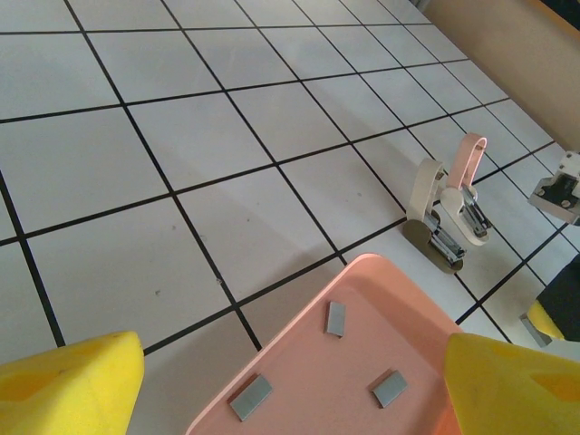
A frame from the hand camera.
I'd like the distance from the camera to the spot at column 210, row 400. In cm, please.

20.9 centimeters.

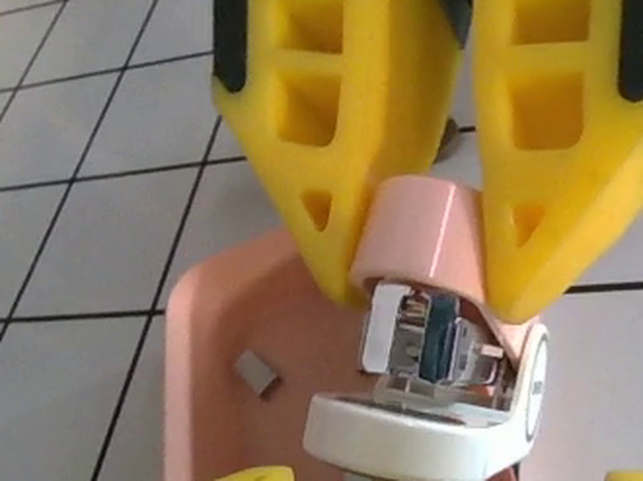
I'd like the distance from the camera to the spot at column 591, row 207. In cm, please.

9.9 centimeters.

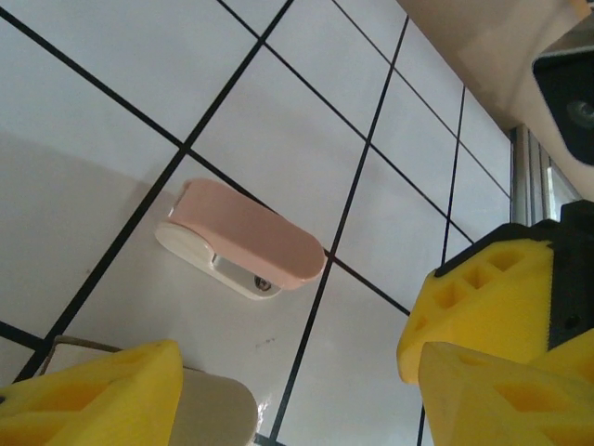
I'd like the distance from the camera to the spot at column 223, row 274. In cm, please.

16.2 centimeters.

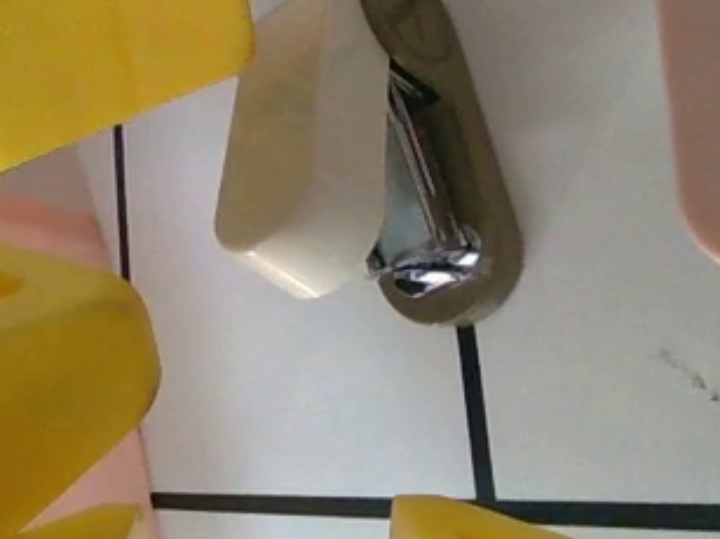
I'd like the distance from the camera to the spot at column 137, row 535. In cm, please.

8.6 centimeters.

